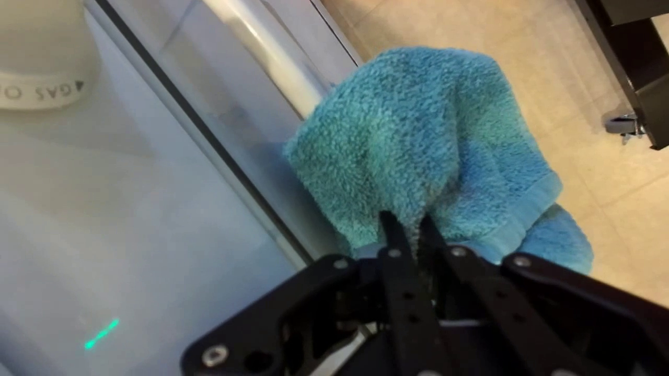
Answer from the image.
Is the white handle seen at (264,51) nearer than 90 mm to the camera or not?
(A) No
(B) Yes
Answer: (A)
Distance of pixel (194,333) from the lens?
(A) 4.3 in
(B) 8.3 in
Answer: (A)
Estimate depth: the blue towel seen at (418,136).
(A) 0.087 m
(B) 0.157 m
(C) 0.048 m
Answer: (B)
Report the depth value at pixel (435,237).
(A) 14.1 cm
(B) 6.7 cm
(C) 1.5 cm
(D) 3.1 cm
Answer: (A)
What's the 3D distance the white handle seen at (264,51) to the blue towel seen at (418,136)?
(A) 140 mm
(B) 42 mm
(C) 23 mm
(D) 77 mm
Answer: (D)
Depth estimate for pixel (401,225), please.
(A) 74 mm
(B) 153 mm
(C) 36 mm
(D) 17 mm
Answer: (B)
